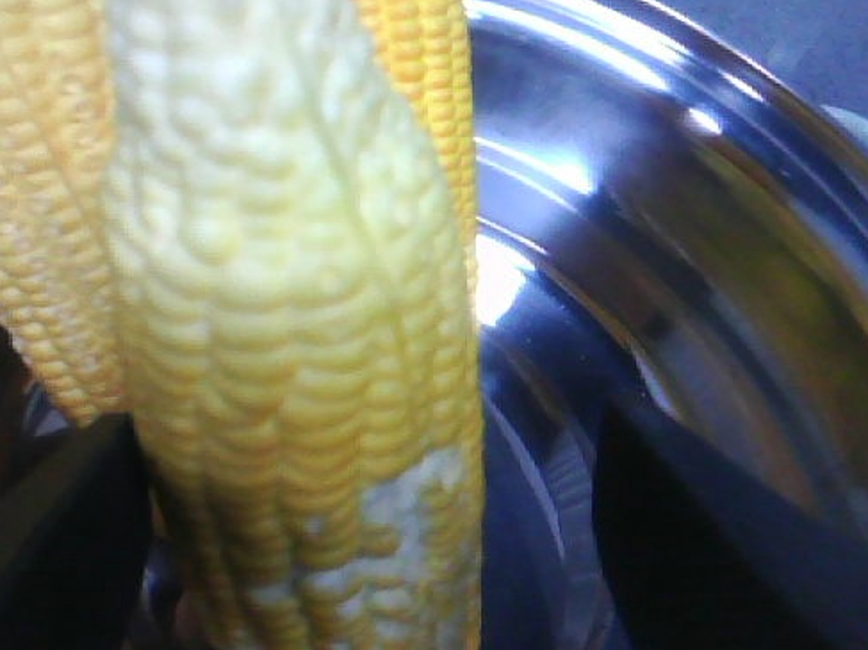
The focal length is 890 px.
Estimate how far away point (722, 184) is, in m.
0.225
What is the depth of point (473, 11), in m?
0.233
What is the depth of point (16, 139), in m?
0.132
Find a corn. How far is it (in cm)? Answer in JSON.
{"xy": [296, 328], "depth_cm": 8.9}
